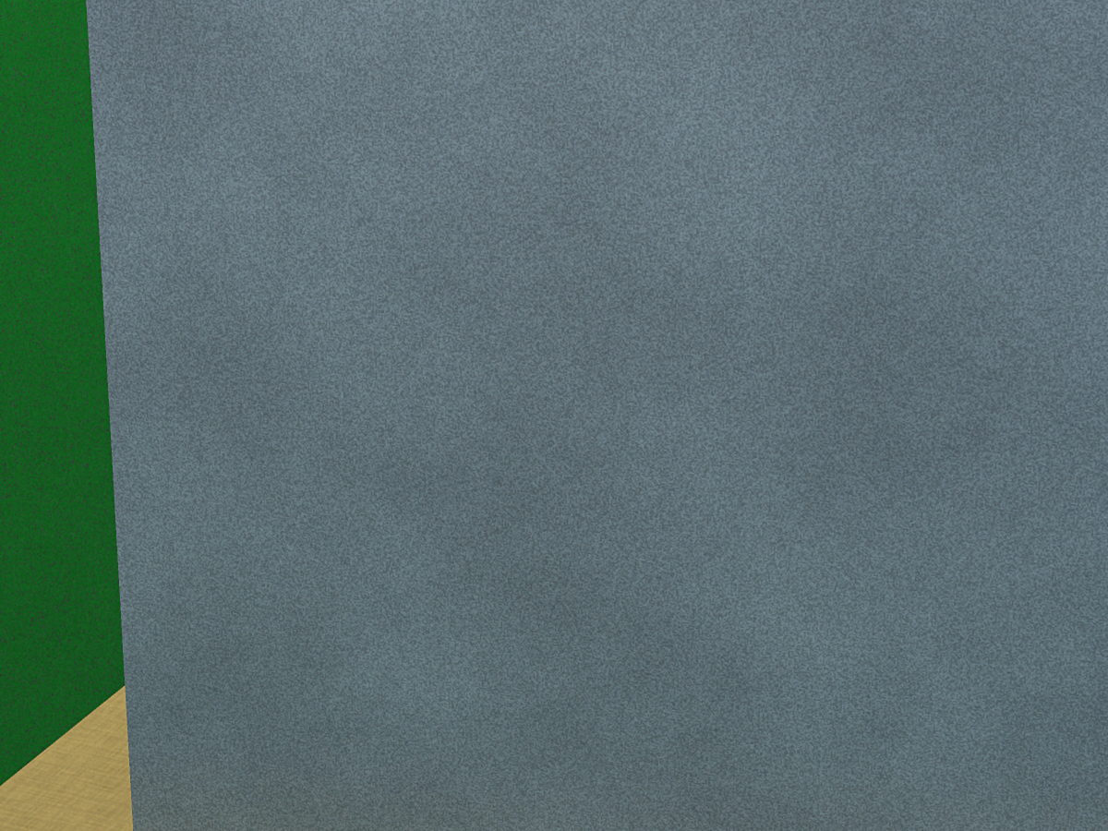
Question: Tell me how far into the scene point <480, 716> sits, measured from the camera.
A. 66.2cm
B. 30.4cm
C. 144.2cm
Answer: A. 66.2cm

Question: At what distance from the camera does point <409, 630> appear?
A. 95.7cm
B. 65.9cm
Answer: B. 65.9cm

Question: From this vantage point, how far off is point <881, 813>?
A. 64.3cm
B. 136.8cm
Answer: A. 64.3cm

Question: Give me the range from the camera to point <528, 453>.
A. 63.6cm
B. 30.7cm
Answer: A. 63.6cm

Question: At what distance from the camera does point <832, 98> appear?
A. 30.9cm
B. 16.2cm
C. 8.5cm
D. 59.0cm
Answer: D. 59.0cm

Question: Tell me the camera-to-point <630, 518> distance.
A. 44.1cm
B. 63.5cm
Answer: B. 63.5cm

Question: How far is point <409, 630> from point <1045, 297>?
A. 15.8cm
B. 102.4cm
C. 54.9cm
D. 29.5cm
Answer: A. 15.8cm

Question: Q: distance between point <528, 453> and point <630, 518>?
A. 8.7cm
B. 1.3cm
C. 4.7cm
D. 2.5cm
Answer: D. 2.5cm

